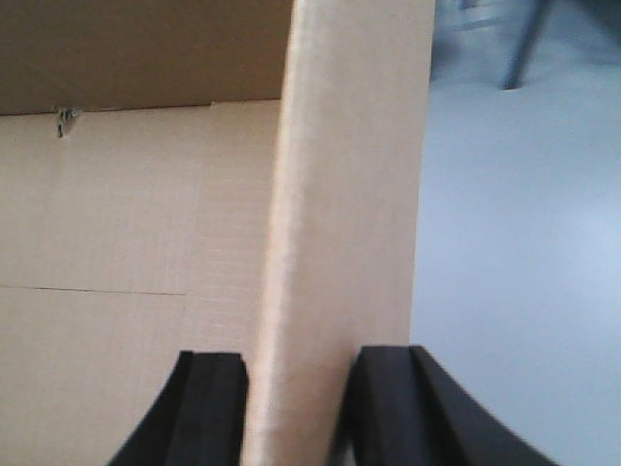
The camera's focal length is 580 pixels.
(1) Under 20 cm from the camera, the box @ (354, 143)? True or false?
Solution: True
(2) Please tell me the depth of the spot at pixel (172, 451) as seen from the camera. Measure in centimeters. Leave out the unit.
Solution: 8.4
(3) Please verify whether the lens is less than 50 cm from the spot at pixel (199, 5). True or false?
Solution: True
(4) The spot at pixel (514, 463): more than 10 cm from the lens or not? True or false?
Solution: False
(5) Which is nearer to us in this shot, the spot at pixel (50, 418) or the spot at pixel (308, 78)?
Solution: spot at pixel (308, 78)
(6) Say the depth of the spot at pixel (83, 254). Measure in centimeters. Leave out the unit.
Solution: 38.0
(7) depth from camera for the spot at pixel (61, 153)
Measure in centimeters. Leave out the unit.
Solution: 40.5
